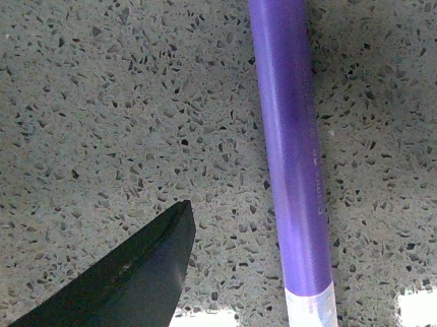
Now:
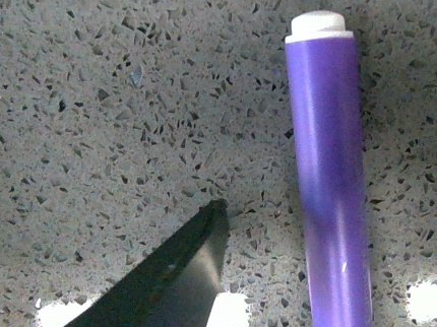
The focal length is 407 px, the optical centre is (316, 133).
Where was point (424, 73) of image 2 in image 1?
[360, 8]
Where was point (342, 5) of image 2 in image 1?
out of view
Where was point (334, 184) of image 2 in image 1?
[288, 94]
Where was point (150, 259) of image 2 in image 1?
on the gripper
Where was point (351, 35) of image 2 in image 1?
out of view
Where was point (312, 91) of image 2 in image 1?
[267, 17]
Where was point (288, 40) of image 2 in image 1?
out of view
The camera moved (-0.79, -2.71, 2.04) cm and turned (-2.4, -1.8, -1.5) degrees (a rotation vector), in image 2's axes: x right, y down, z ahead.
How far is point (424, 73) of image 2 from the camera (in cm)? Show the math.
Match in image 1: (360, 8)
Lens distortion: small
Corrected for the turn = (360, 8) rotated by (2.4, 1.8, 1.5) degrees = (377, -10)
Parallax in y = -10 − 73 = -83 px
Pixels from centre = -10 − 133 = -143 px
Depth = (focal length × move down − pixels from centre × move ahead) ÷ parallax = (407 × (-2.71) − (-143) × 2.04) ÷ (-83) = (-1102.97 − (-291.72)) ÷ (-83) = -811.25 ÷ (-83) = 9.8 cm
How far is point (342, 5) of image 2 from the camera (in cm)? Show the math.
Match in image 1: out of view, so can't triangulate
Depth ≈ 9.3 cm
